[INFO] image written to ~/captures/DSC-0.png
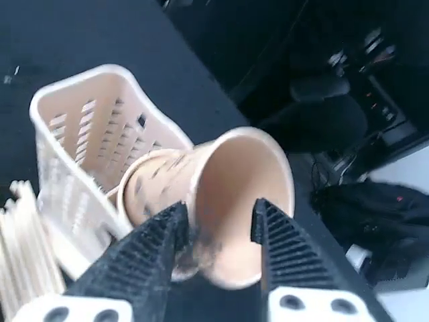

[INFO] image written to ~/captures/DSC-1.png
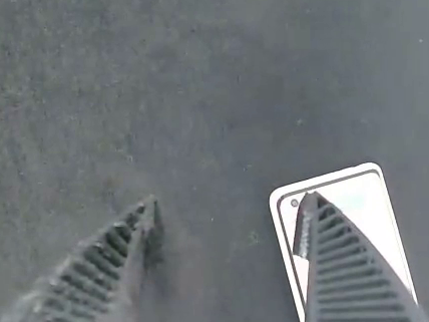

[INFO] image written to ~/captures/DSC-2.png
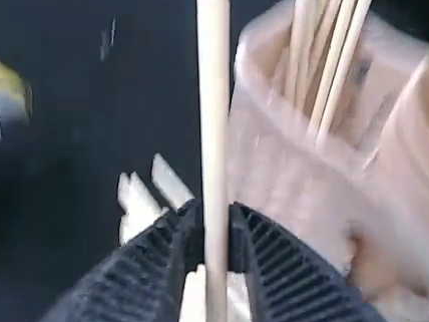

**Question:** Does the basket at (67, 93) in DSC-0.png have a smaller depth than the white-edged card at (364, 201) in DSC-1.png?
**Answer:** Yep.

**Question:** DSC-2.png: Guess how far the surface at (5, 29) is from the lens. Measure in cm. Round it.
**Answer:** 39

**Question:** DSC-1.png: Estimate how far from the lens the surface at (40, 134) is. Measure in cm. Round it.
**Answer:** 24

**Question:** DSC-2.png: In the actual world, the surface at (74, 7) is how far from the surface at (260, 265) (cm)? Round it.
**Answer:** 38

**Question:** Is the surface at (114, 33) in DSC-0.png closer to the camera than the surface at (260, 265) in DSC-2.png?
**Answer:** Nope.

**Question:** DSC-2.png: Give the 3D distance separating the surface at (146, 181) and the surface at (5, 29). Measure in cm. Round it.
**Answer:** 19

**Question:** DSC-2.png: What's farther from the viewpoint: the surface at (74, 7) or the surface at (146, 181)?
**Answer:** surface at (74, 7)

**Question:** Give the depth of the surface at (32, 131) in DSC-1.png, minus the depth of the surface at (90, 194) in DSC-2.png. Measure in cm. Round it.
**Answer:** -9

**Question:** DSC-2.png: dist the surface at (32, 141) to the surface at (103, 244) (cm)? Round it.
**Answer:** 10

